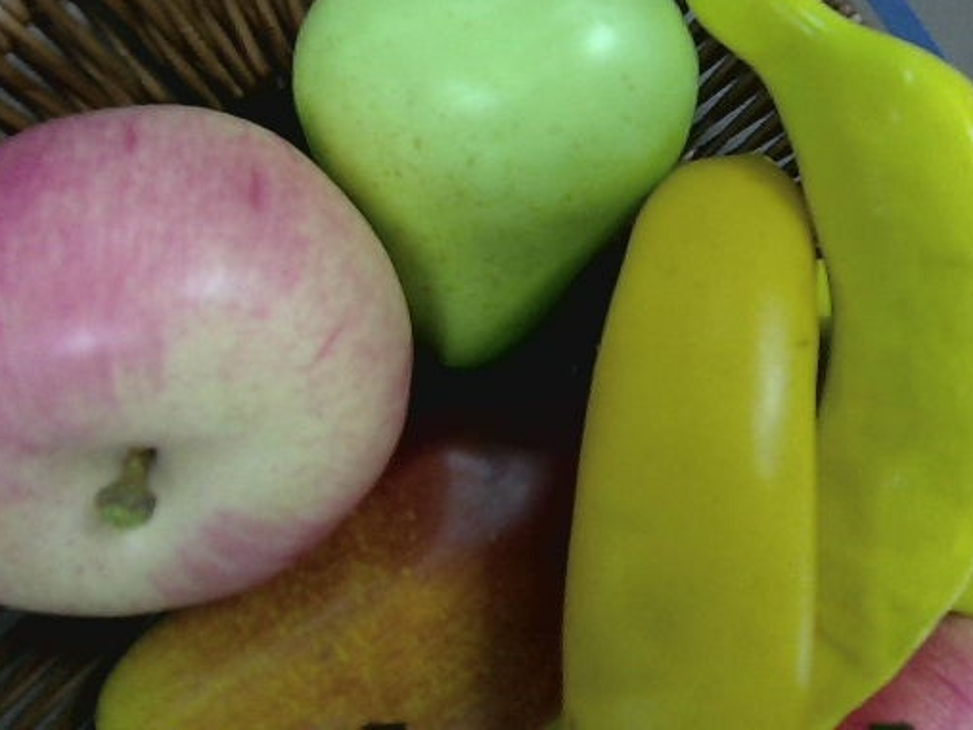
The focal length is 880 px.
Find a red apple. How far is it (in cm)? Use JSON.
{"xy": [179, 328], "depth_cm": 12.0}
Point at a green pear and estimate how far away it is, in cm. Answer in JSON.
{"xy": [493, 89], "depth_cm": 15.1}
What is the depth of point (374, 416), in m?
0.138
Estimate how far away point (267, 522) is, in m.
0.133
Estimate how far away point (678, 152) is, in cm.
16.8
